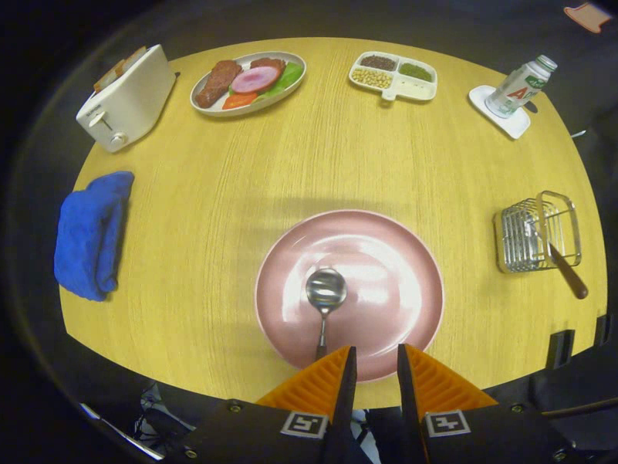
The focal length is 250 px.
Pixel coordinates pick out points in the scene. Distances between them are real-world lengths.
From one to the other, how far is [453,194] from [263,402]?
0.348 metres

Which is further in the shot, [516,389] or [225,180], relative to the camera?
[516,389]

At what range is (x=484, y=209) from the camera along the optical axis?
11.77 inches

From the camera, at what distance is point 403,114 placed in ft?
1.160

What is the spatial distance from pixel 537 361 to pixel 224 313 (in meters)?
0.466

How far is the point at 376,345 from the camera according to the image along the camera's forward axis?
0.249m

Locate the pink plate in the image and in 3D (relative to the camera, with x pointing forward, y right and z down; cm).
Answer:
(413, 264), at (26.5, 11.7, 4.2)

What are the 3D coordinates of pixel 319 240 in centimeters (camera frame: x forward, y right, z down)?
(28.2, 1.1, 1.1)

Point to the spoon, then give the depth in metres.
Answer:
[325, 291], 0.258 metres

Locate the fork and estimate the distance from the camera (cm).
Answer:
[559,260], 16.4 cm

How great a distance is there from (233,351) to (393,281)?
212mm

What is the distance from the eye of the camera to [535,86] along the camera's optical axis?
23.2 cm

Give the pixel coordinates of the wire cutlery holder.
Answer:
[536,232]

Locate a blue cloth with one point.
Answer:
(90, 232)

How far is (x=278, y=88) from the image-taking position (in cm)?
35.2

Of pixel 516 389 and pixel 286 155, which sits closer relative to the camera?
pixel 286 155

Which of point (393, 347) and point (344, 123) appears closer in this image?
point (393, 347)

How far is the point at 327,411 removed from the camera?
74 millimetres

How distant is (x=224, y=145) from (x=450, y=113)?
38.3 centimetres

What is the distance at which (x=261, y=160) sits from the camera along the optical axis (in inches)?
13.08

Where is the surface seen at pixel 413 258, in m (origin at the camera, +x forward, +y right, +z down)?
(0.265, 0.116, 0.033)

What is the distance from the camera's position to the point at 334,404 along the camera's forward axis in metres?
0.080

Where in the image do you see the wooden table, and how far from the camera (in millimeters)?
(343,164), 326 millimeters
